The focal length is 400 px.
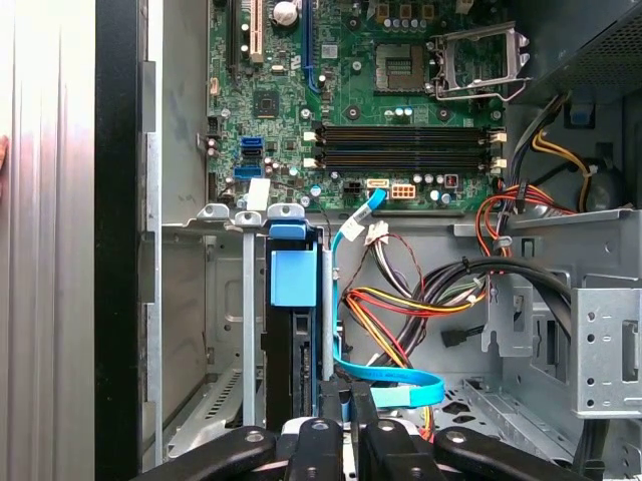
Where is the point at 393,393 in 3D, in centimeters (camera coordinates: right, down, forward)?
(3.0, 6.1, 16.3)

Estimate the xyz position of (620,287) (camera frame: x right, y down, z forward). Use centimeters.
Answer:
(15.1, 2.1, 19.7)

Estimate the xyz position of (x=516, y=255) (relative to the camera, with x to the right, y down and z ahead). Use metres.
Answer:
(0.150, 0.007, 0.302)

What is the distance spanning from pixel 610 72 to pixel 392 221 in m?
0.19

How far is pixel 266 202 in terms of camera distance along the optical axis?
26.5 centimetres

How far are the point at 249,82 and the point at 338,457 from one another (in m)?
0.30

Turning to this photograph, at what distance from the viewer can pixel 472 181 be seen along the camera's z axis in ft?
1.07

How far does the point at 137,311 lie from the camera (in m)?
0.17

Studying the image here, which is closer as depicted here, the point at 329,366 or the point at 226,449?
the point at 226,449

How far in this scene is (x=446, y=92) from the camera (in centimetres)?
32.3

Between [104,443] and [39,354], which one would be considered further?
[39,354]

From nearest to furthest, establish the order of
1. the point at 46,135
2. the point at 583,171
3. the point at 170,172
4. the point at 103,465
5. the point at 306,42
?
the point at 103,465 < the point at 170,172 < the point at 583,171 < the point at 306,42 < the point at 46,135

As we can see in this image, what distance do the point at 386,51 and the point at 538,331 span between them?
26.6 centimetres

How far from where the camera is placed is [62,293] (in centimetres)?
34.5

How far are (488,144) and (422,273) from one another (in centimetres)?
11.7

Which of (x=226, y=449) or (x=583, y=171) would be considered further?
(x=583, y=171)

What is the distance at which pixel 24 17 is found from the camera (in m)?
0.35

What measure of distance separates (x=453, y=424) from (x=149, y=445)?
192mm

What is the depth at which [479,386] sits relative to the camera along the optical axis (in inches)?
13.15

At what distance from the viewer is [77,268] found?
0.34 m

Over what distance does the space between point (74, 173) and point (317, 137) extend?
0.22 meters

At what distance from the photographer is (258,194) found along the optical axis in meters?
0.27

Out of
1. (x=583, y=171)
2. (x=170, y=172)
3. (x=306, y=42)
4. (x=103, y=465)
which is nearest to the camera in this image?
(x=103, y=465)
